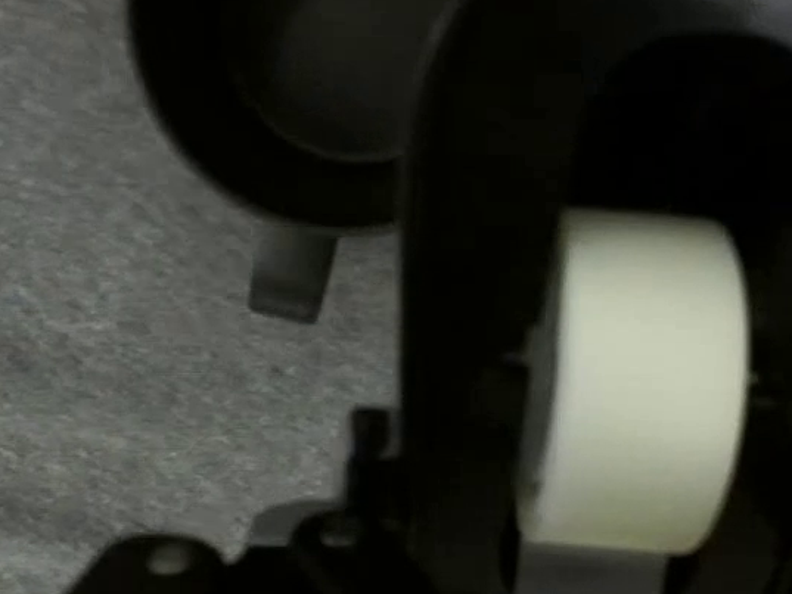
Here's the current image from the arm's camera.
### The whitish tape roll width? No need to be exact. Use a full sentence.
The breadth of the whitish tape roll is about 1 inch.

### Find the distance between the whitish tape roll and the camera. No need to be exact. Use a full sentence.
The distance between the camera and the whitish tape roll comes out to 5 inches.

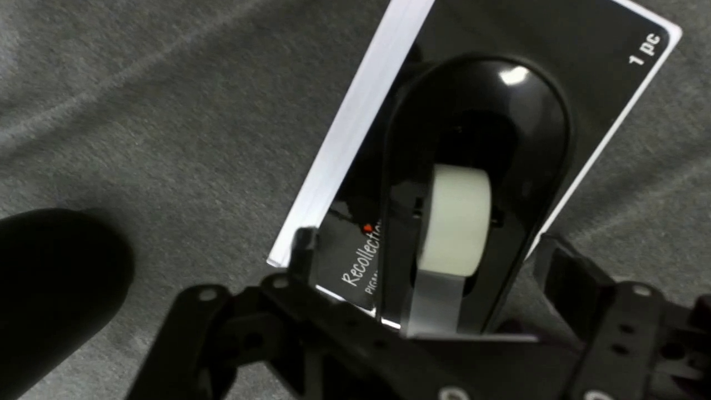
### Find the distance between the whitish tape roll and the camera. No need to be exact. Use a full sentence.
The distance between the camera and the whitish tape roll comes out to 6 inches.

